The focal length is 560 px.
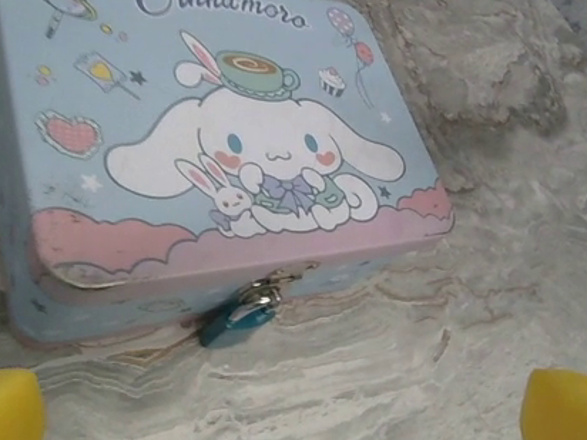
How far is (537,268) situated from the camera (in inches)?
15.88

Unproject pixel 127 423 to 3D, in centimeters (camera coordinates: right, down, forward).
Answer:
(-6.2, 7.6, 21.0)

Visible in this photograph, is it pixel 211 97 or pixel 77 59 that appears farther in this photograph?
pixel 211 97

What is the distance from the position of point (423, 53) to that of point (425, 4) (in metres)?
0.070

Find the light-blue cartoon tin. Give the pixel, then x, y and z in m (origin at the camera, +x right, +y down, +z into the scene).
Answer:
(210, 118), at (-0.030, -0.036, 0.195)

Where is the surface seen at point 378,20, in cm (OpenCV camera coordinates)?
(6.7, -15.8, 43.8)

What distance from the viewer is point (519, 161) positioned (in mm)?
456

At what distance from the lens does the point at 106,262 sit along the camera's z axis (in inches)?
5.98

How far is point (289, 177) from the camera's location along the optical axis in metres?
0.204

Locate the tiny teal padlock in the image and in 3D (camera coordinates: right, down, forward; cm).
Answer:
(240, 315), at (-2.1, 3.7, 22.2)

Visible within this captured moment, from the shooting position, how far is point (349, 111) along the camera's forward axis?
24.2cm

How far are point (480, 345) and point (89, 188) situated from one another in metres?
0.257

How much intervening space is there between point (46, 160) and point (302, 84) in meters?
0.115

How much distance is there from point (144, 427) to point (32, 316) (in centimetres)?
6.3

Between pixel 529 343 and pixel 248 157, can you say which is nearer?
pixel 248 157

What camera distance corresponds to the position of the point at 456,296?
343 millimetres

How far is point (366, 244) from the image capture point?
0.210 meters

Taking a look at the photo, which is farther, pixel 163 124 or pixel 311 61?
pixel 311 61

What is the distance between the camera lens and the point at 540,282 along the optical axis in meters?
0.396
